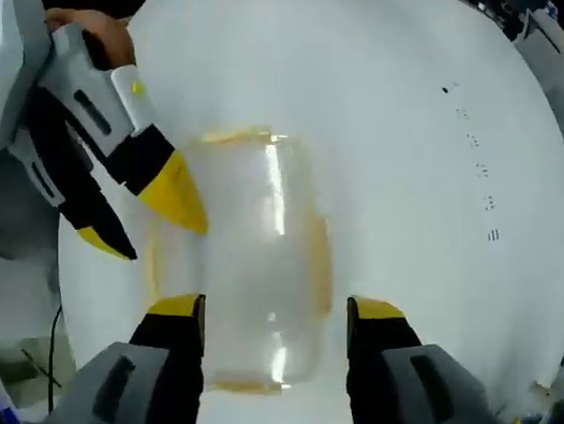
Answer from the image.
**Question:** Tell me how far into the scene the spot at 204,202 sits, measured from the camera.
**Answer:** Roughly 21.4 cm

**Question:** Depth of the spot at 381,208 from the viewer?
**Answer:** Roughly 20.6 cm

**Question:** Which one is deeper in the image, the spot at 325,312 or the white bench seen at 402,99?
**Answer:** The white bench seen at 402,99

**Question:** Depth to the spot at 213,279, please.
**Answer:** Roughly 20.1 cm

**Question:** I want to know how far the spot at 282,229 is from the camera.
**Answer:** Roughly 20.7 cm

**Question:** Range to the spot at 362,204?
**Answer:** Roughly 20.7 cm

